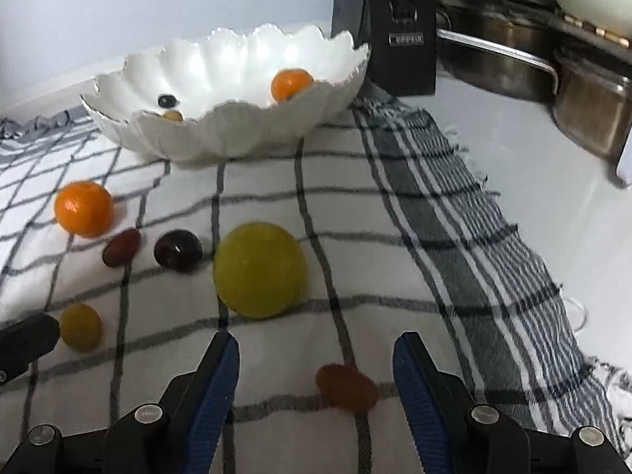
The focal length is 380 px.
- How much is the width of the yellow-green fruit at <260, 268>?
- Best guess: 4.6 cm.
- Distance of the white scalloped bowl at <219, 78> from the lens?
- Approximately 43.4 cm.
